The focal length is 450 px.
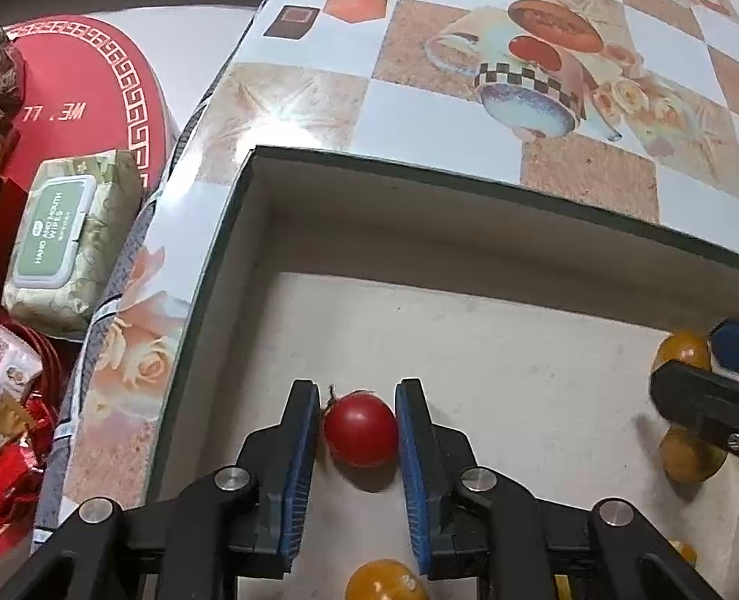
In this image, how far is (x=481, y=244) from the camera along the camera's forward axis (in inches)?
5.69

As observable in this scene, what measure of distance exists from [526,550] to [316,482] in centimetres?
7.6

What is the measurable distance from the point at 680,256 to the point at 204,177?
17.2cm

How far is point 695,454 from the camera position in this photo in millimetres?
109

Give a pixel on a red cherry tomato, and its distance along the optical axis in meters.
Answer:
[361,429], 0.115 meters

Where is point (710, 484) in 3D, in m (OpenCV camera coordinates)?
(0.130, 0.072, 0.125)

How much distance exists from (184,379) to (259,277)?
48mm

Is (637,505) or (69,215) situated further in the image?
(69,215)

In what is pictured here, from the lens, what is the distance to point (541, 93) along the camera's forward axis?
17.3 cm

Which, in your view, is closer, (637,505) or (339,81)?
(637,505)

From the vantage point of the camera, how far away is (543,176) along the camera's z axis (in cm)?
16.2

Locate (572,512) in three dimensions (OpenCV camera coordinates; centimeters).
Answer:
(4.0, 4.2, 7.5)

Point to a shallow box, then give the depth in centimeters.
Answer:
(500, 210), 12.7 centimeters

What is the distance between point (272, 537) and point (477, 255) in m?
0.109

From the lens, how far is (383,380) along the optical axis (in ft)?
0.443

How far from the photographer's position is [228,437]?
0.128 m

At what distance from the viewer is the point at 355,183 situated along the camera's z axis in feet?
0.416

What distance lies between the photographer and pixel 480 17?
186 mm

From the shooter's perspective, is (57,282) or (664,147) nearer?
(664,147)
